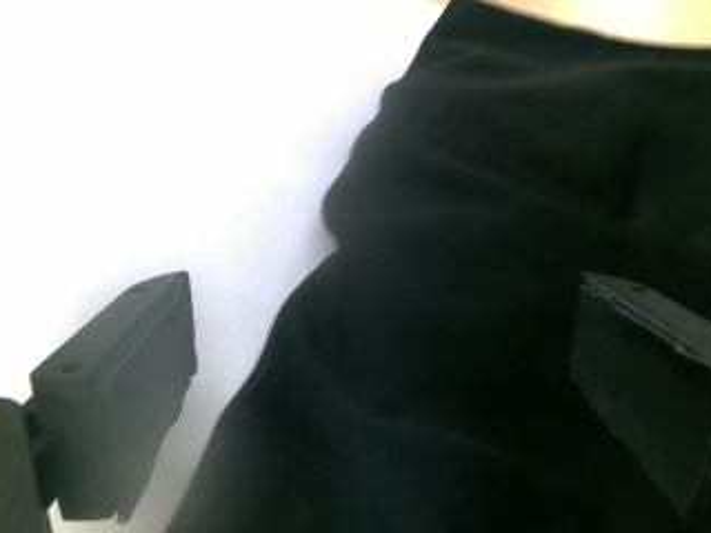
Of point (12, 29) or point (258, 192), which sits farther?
point (12, 29)

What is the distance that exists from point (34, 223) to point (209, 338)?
0.259 feet

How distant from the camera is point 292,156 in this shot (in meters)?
0.175

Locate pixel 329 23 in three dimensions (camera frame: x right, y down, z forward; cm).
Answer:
(-1.2, -11.0, 21.7)

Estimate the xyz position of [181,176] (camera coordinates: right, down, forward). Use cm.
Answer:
(-6.2, -3.2, 17.0)

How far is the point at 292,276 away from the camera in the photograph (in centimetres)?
14.9

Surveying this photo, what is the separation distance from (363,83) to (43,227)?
0.130 meters

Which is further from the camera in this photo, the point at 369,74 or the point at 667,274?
the point at 369,74

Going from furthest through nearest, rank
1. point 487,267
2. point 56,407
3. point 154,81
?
1. point 154,81
2. point 487,267
3. point 56,407

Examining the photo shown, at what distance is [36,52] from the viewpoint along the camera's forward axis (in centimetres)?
20.8

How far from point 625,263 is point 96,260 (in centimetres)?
16.2

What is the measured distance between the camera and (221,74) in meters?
0.199

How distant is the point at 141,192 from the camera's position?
6.55 inches

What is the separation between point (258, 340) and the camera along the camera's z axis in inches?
5.27

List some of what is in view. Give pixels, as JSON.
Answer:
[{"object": "black cloth", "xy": [558, 223]}]

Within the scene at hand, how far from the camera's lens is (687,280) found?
0.458 feet

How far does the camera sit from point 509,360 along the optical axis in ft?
0.393

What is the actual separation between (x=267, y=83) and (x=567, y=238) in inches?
5.11
